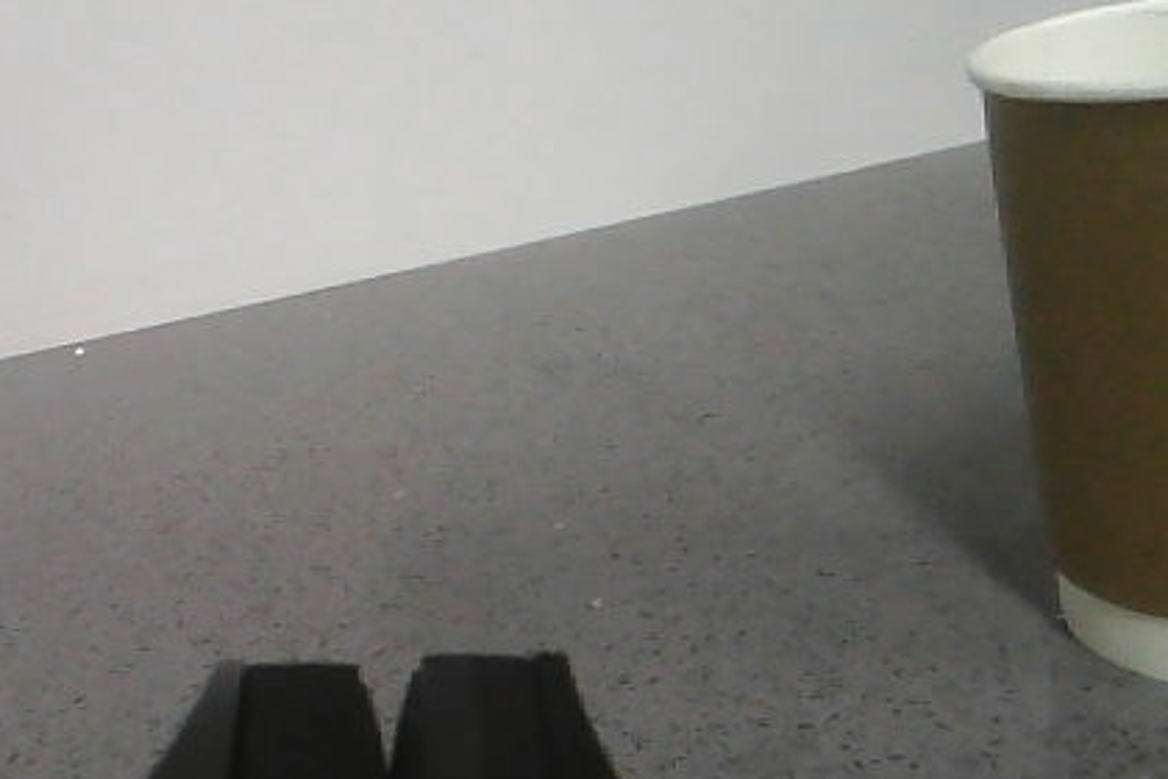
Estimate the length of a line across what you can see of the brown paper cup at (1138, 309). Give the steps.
True span ≈ 14.6 cm
Edges: (1138, 1), (1138, 674)
Span in pixels = 674 − 1 = 673 px
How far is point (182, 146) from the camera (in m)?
0.691
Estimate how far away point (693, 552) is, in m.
0.382
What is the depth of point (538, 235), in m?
0.721
